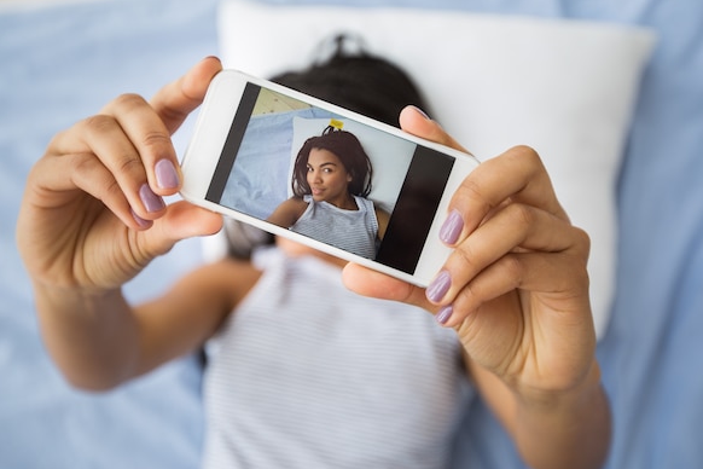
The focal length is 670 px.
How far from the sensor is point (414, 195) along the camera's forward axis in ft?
1.47

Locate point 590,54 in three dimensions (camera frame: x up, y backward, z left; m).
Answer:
(0.22, -0.82, -0.29)

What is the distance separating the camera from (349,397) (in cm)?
77

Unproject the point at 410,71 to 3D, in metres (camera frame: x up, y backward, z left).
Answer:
(0.20, -0.81, -0.07)

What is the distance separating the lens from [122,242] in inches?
20.6

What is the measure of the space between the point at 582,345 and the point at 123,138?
0.37 metres

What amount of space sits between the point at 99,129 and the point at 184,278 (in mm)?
385

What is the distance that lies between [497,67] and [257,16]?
1.05ft

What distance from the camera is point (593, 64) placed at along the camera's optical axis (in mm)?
824

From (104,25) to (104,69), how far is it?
3.1 inches

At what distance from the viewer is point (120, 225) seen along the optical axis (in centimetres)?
53

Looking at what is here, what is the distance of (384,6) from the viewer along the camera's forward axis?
3.16ft

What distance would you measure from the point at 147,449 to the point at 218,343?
0.61 ft

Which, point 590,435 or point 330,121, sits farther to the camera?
point 590,435

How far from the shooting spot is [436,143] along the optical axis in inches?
17.7

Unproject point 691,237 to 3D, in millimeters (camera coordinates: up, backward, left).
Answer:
(-4, -849, -433)

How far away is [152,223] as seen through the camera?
0.47m

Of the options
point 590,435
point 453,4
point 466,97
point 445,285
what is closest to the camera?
point 445,285

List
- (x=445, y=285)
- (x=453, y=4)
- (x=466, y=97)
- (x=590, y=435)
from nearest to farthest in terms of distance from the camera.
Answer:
1. (x=445, y=285)
2. (x=590, y=435)
3. (x=466, y=97)
4. (x=453, y=4)

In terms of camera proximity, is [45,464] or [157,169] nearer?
[157,169]

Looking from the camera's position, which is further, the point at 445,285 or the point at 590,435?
the point at 590,435

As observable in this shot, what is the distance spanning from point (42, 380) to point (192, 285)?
0.27 m

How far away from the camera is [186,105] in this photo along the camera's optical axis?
1.65ft
